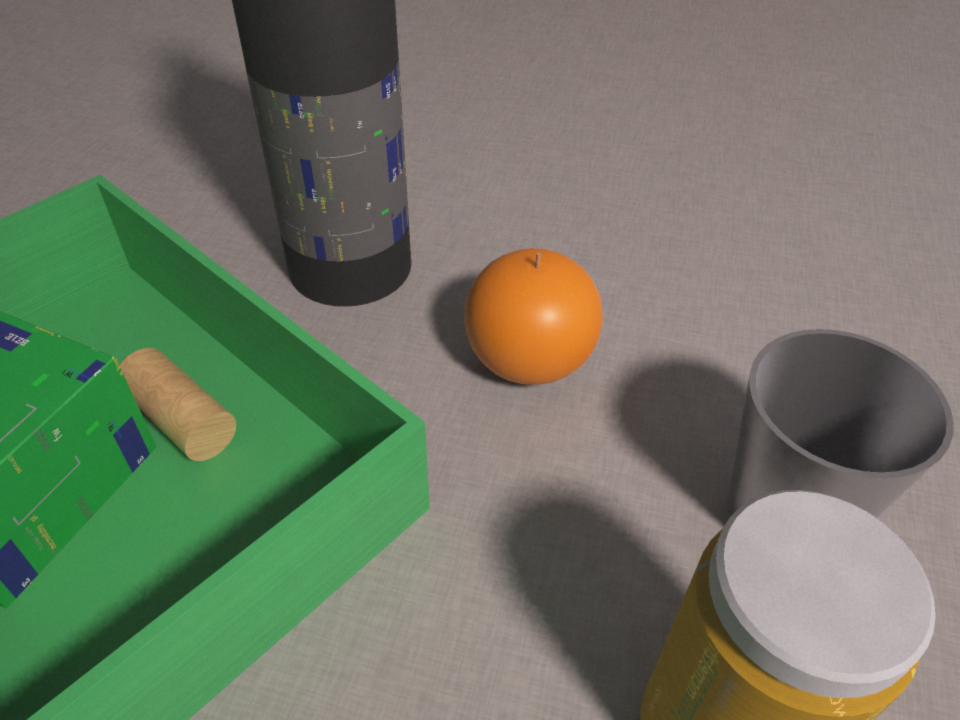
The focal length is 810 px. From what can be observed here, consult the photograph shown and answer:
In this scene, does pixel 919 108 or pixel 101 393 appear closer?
pixel 101 393

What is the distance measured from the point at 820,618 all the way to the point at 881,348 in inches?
7.44

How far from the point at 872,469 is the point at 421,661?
0.25 metres

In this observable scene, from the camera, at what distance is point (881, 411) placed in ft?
1.31

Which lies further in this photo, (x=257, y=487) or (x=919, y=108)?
(x=919, y=108)

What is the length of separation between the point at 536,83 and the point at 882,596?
0.62 metres

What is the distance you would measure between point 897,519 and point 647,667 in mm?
170

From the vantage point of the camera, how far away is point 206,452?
451mm

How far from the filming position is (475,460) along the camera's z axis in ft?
1.52

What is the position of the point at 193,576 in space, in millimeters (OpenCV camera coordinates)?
(-145, 109, 407)

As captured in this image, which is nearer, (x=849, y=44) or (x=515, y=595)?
(x=515, y=595)

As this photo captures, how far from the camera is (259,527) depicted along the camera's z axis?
42.7cm

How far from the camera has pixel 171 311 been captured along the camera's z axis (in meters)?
0.54

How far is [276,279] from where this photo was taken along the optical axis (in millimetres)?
568

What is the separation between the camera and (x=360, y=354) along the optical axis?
1.702ft

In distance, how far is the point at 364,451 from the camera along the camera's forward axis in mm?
445

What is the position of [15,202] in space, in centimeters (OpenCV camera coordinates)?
(-36.1, -12.2, 62.6)

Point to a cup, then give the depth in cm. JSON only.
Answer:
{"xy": [837, 421], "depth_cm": 42.2}

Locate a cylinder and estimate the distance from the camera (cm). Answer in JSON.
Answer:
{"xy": [178, 404], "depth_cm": 44.3}
